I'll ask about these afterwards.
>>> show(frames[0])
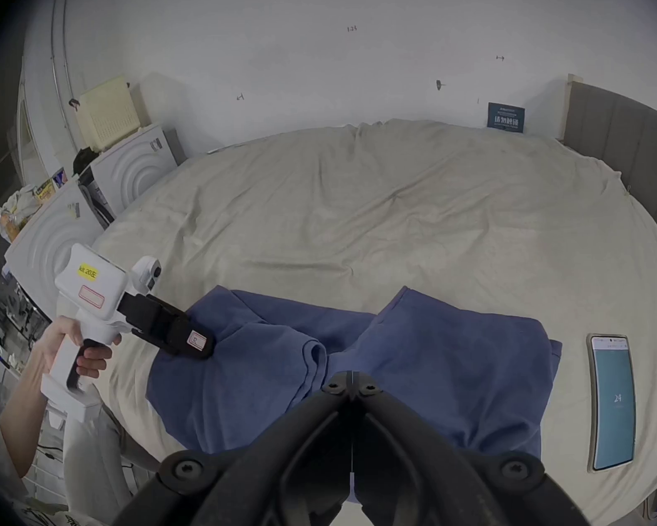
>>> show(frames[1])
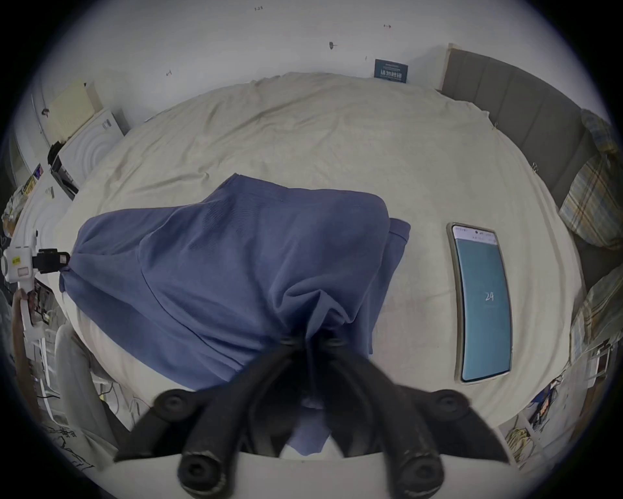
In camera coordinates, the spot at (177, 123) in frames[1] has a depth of 41.2 cm.
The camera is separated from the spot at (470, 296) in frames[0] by 24.0 cm.
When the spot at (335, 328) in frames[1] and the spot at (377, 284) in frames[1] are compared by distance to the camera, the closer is the spot at (335, 328) in frames[1].
